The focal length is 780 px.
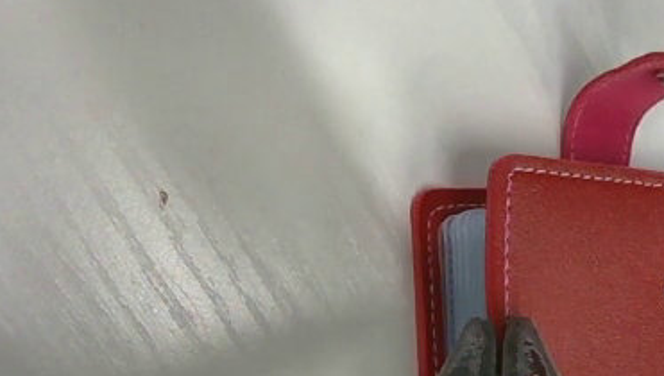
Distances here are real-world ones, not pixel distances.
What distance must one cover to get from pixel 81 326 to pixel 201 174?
3.2 cm

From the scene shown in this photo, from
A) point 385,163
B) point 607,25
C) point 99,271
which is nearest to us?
point 99,271

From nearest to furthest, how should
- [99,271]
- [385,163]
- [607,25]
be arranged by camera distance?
[99,271], [385,163], [607,25]

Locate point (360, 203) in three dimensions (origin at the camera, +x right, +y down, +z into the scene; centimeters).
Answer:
(0.6, 0.3, 15.7)

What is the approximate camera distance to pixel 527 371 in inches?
4.22

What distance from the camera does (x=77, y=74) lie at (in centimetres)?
13.9

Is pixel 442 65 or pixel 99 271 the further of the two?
pixel 442 65

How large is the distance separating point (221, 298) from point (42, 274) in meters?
0.028

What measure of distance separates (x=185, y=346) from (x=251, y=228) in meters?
0.024

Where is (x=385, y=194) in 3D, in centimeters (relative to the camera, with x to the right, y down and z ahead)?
(1.1, 0.1, 16.0)

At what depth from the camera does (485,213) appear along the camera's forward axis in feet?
0.481

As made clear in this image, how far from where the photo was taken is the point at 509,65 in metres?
0.175

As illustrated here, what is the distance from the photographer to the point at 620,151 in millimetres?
181

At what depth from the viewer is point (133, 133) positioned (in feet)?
0.465

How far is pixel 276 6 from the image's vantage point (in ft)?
0.505

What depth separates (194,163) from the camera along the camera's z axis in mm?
145

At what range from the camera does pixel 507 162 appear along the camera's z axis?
0.478 feet

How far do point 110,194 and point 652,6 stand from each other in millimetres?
142

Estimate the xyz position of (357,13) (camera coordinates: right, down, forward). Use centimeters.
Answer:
(0.6, -3.5, 16.1)

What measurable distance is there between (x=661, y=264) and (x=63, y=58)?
119 millimetres

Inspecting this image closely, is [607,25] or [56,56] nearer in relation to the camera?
[56,56]

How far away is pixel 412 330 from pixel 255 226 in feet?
0.128

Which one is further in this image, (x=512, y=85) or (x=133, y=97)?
(x=512, y=85)
